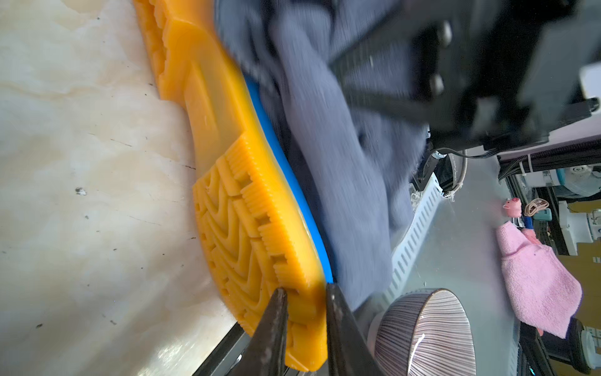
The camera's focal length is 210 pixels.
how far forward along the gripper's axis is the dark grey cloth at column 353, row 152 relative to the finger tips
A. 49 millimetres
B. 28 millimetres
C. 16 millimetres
B. 28 millimetres
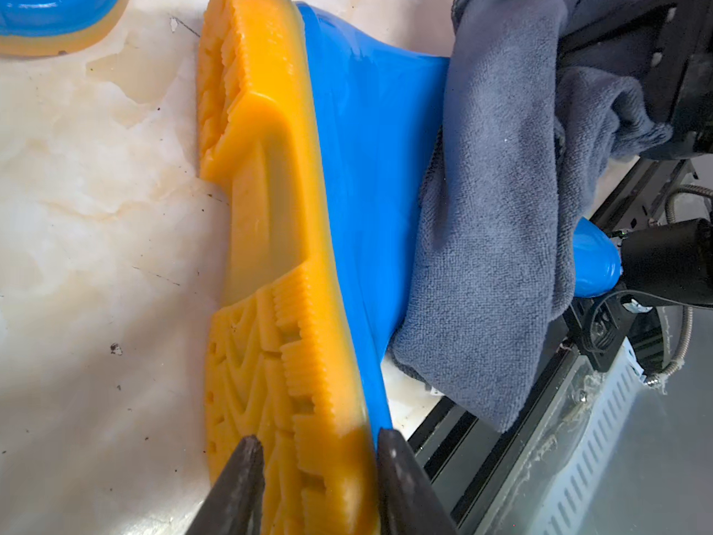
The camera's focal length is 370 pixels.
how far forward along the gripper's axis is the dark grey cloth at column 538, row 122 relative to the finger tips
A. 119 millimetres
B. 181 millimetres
A. 119 millimetres
